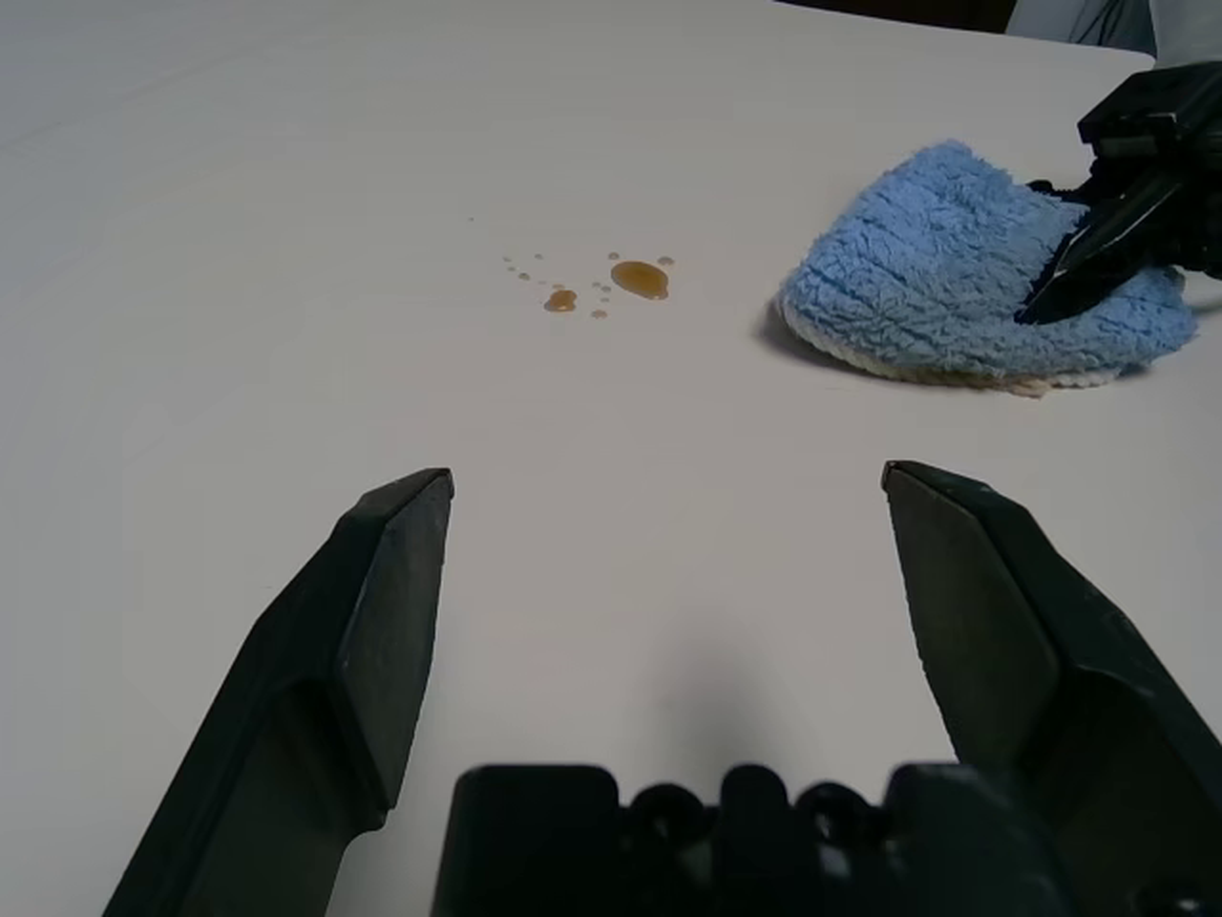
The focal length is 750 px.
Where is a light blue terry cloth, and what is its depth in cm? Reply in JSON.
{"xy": [913, 285], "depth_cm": 27.6}
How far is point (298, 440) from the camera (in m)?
0.242
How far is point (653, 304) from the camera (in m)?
0.321
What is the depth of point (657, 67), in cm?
55.3
